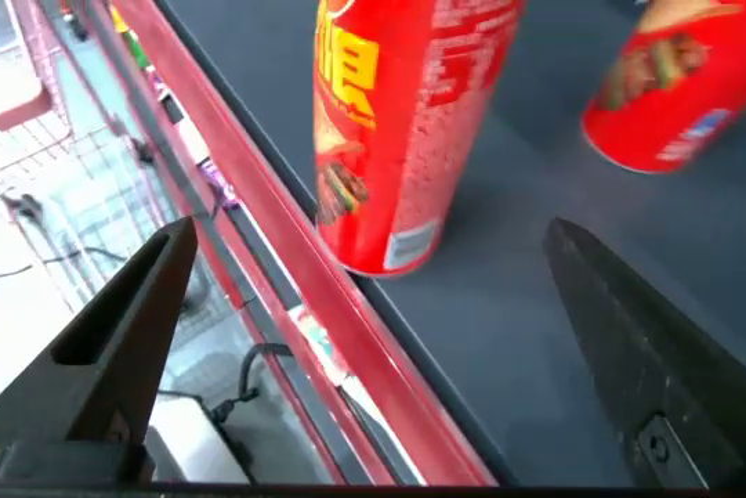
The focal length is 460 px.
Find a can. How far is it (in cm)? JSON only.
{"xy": [691, 71], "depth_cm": 21.5}
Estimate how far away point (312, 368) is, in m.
0.66
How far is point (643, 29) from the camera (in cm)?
22.9
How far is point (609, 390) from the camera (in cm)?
9.3
